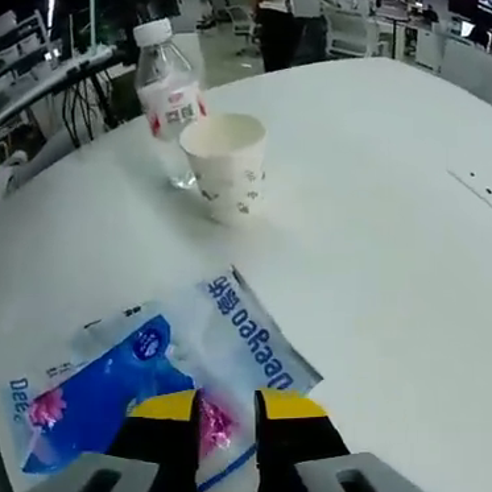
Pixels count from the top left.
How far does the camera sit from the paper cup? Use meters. 0.195
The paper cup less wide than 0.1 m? Yes.
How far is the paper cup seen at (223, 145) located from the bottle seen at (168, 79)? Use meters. 0.080
